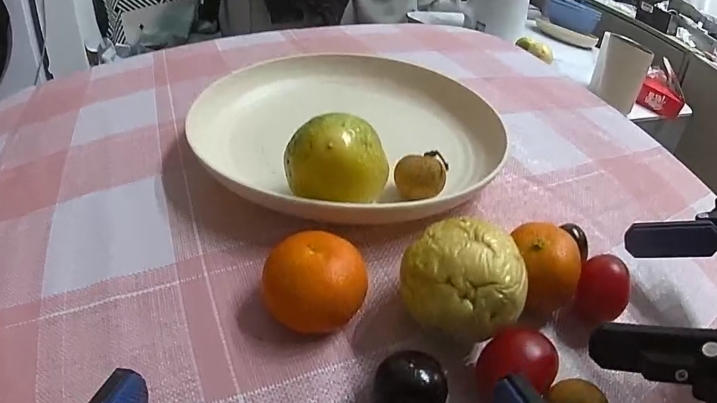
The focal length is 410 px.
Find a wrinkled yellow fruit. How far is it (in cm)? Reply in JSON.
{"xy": [462, 277], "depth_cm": 14.2}
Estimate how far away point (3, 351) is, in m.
0.160
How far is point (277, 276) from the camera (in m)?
0.166
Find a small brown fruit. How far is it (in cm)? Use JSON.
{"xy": [420, 177], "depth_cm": 21.6}
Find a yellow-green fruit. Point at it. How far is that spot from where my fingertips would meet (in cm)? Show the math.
Where the fingertips would meet: pixel (317, 362), depth ≈ 13.1 cm
Yellow-green fruit: pixel (335, 157), depth ≈ 18.8 cm
Forward = object depth − fingertip depth = 18.8 − 13.1 = 5.7 cm
Right of the fingertips ≈ 0.8 cm
Down from the fingertips ≈ -8.0 cm
Distance = √(forward² + right² + down²) = √(5.7² + 0.8² + (-8.0)²) = 9.9 cm
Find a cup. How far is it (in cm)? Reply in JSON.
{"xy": [623, 72], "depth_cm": 54.5}
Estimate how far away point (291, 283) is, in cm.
16.2
